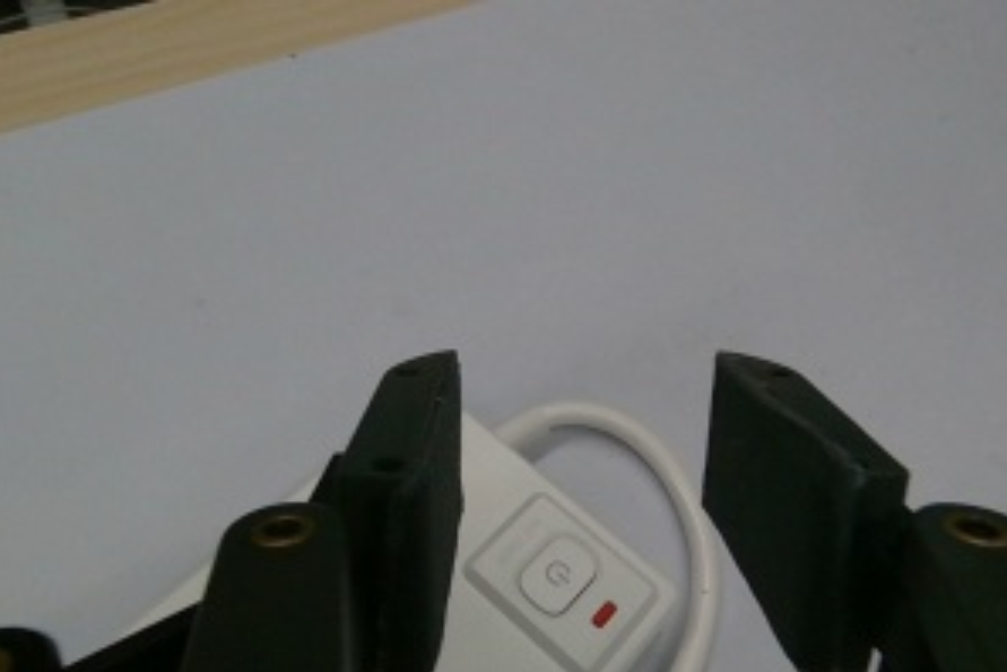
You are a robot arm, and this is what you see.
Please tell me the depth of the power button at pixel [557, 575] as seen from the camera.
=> 17.0 cm
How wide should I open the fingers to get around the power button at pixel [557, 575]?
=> 1.2 cm
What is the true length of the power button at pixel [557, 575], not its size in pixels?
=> 1.7 cm
